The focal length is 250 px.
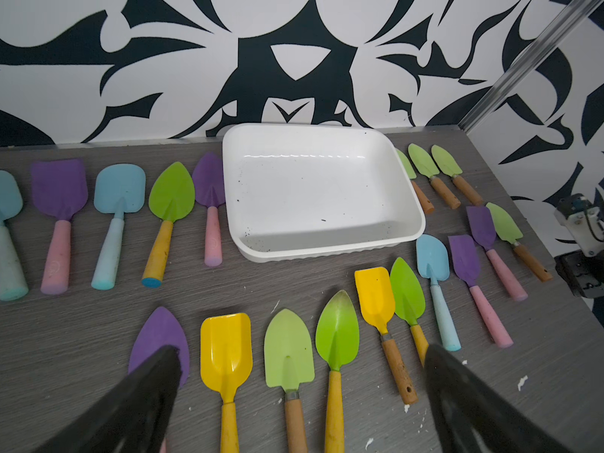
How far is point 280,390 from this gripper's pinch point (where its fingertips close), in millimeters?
310

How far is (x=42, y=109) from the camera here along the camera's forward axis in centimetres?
38.9

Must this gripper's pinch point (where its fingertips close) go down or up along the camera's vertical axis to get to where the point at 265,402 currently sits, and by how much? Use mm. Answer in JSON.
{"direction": "down", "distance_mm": 174}

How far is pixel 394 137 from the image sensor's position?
68.0cm

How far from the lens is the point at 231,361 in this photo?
1.132 ft

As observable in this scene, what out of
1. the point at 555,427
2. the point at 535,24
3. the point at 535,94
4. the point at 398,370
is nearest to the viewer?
the point at 398,370

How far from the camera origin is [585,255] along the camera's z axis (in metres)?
0.410

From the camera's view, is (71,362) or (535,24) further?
(535,24)

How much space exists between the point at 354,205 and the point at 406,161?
21.9 centimetres

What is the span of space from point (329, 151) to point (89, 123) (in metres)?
0.455

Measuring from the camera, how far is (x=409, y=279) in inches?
18.91

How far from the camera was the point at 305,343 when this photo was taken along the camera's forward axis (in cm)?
38.9

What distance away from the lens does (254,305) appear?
0.397m

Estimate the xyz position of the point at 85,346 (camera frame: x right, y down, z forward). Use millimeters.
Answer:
(-278, 143, 321)

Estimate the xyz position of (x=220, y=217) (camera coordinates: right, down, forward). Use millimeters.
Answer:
(-145, -16, 447)

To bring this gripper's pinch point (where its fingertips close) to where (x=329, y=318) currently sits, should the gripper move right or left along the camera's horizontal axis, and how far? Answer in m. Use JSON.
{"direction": "right", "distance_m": 0.046}

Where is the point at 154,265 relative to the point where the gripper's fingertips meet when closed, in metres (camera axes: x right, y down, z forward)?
(-0.205, 0.003, 0.254)

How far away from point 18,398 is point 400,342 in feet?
1.667

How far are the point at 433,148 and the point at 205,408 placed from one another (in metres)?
0.723

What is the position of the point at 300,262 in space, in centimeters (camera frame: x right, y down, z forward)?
(-0.2, 5.9, 44.8)

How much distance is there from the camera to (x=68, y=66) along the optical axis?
0.357 metres

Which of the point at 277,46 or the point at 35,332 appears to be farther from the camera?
the point at 277,46

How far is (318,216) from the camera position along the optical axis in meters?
0.493

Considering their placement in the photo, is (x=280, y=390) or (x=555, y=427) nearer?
(x=280, y=390)

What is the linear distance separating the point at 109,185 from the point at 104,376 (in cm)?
26.3

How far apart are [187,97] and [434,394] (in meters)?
0.531

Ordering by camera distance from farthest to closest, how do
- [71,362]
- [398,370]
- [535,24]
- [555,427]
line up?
1. [535,24]
2. [555,427]
3. [398,370]
4. [71,362]
